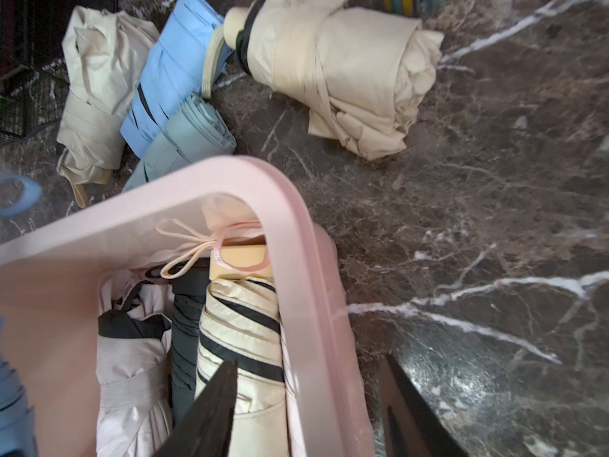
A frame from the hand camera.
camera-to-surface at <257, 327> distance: 7 in
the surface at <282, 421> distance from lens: 7 in
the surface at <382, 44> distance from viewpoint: 6 in
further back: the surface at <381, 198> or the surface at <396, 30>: the surface at <381, 198>
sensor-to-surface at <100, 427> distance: 8 in
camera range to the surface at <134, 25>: 10 in
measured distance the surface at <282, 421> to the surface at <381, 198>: 7 in
